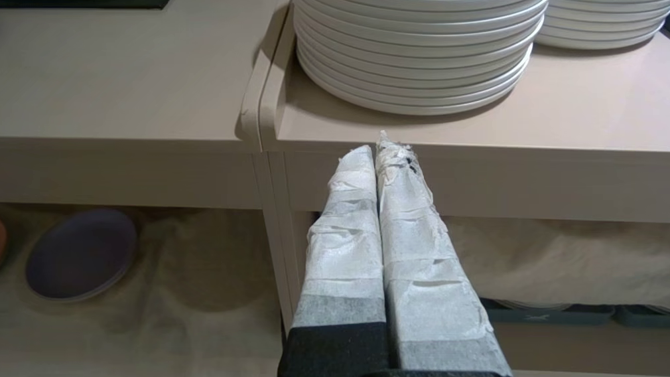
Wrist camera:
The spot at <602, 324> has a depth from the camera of 740 mm.
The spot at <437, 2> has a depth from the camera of 296 mm.
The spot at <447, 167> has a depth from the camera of 374 mm.
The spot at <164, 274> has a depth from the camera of 741 mm.
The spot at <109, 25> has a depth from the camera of 514 mm.
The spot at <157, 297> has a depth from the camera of 720 mm.
